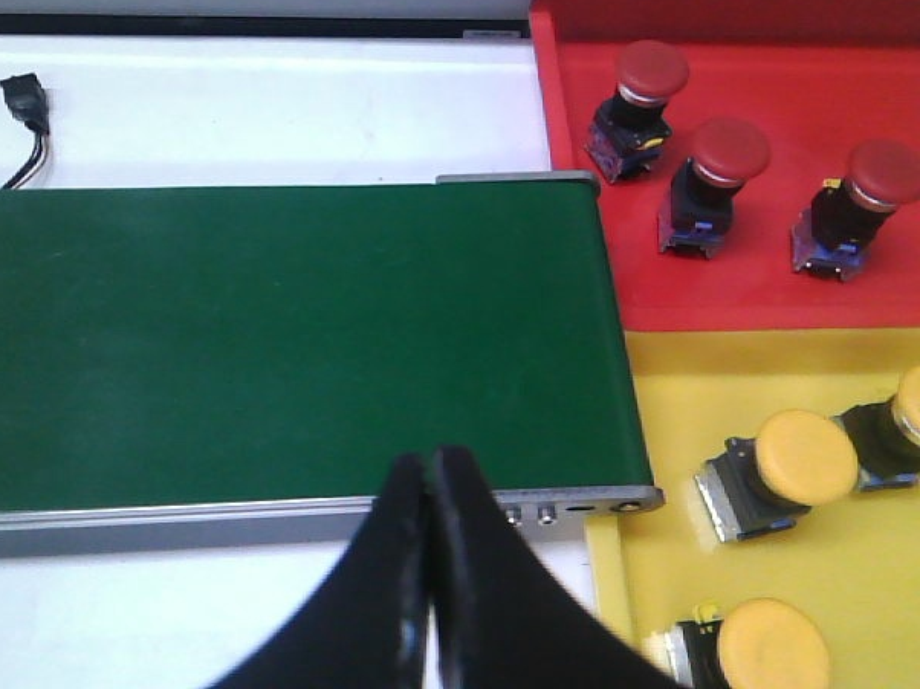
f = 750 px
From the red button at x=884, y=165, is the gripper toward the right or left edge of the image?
left

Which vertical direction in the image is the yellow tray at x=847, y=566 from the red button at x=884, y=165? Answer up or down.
down

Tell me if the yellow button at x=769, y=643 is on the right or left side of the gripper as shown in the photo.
right

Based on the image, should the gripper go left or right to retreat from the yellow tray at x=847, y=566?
left

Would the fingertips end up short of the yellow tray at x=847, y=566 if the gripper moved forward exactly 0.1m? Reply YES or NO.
YES

